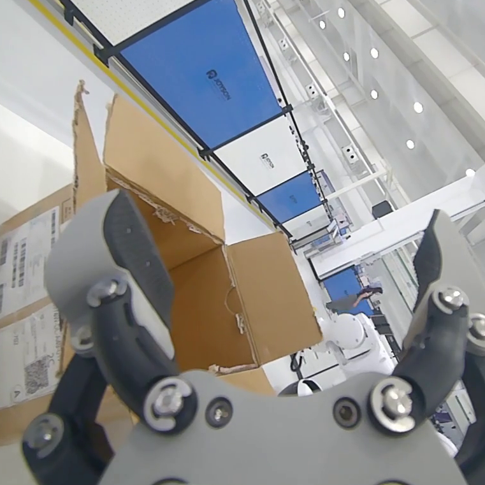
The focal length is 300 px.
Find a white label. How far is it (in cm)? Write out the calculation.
Position in the image: (29, 346)
Edge pixels: (26, 400), (30, 315)
Span in pixels = sqrt((30 - 26)^2 + (400 - 315)^2) = 85 px
True span: about 7.4 cm
Depth = focal length * true span / span in pixels = 300 * 7.4 / 85 = 26.1 cm
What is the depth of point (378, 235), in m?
5.725
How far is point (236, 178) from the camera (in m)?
3.996
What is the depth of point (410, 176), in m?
6.561
